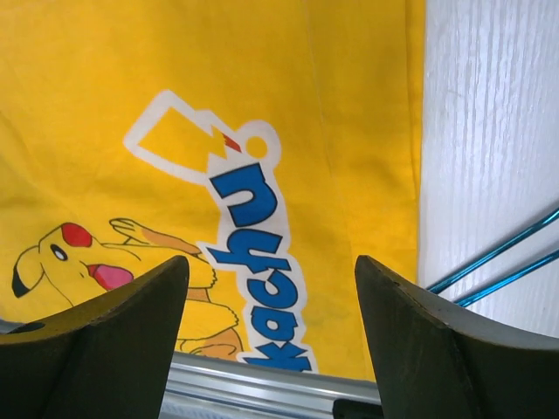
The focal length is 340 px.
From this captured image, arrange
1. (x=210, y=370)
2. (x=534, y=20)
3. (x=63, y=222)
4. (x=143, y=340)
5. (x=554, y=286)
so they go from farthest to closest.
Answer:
(x=210, y=370) > (x=63, y=222) > (x=554, y=286) > (x=534, y=20) > (x=143, y=340)

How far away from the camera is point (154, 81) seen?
0.212m

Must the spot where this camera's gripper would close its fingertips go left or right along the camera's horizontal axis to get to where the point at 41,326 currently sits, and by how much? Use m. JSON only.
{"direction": "left", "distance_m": 0.049}

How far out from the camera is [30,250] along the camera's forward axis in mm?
362

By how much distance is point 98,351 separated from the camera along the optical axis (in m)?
0.072

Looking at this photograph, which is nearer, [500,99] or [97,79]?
[500,99]

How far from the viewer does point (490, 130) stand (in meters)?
0.174

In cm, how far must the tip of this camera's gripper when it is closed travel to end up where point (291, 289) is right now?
13.9

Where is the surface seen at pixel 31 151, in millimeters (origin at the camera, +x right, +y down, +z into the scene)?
(-204, -50, 277)

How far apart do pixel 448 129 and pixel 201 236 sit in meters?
0.191

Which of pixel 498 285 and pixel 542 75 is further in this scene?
pixel 498 285

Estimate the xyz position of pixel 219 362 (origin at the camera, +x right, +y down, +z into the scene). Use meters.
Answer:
(-0.067, 0.169, 0.383)

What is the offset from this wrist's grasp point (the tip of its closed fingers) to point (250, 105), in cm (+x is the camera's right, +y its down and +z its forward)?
(-1.4, -8.4, 5.3)

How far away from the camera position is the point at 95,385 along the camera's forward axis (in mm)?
71

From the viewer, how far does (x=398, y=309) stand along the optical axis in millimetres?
97

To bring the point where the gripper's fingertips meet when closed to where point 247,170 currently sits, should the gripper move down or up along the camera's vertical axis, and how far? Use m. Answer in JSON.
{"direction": "up", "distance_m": 0.048}

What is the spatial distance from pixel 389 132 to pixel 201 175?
0.425 ft

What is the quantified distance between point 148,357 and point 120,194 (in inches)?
8.01

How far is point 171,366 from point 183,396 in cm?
6.9

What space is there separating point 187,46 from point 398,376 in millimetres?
192

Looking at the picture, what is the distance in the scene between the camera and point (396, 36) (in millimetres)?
163

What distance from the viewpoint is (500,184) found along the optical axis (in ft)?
0.617

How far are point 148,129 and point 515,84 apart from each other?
214 mm

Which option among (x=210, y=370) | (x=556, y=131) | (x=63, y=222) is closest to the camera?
(x=556, y=131)

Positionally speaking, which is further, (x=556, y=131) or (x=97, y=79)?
(x=97, y=79)

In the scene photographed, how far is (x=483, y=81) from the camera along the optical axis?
0.536 feet

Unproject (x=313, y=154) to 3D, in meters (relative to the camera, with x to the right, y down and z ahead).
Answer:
(0.020, -0.035, 0.208)
